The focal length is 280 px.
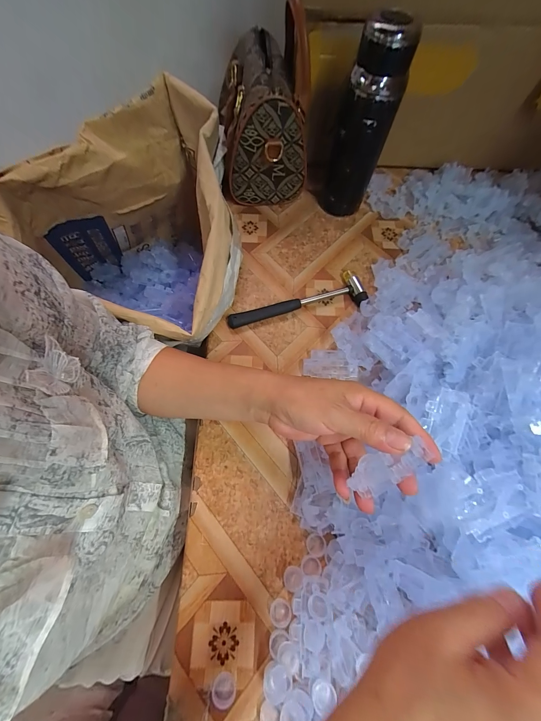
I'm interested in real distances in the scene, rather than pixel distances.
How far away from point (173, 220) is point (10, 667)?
0.850 m

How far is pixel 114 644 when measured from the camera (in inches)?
13.45

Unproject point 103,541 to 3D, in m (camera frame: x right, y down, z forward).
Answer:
(-0.133, 0.144, 0.231)

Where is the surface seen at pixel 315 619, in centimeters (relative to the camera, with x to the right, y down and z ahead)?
(4.2, 23.9, 27.2)

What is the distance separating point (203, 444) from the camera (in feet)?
1.126

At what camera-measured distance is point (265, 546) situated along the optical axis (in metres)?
0.306

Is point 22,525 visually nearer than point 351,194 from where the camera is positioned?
Yes

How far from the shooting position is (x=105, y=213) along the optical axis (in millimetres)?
588

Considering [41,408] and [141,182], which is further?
[141,182]

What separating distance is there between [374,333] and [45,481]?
34.0 centimetres

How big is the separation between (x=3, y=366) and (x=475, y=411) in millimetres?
406

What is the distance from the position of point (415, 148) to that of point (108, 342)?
2.153 feet

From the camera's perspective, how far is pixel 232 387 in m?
0.270

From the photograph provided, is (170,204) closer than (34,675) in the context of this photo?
No

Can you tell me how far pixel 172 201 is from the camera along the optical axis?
664 millimetres

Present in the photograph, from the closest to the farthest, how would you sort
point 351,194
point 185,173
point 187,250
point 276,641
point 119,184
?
point 276,641 < point 351,194 < point 119,184 < point 185,173 < point 187,250

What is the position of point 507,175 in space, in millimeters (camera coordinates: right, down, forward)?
(453, -355, 531)

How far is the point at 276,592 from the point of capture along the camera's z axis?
0.291m

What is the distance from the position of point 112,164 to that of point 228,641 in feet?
2.313

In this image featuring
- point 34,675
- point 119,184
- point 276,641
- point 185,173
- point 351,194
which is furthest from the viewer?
point 185,173

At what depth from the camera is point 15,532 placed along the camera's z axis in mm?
188

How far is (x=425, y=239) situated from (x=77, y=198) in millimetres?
634

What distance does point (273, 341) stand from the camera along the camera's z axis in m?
0.400
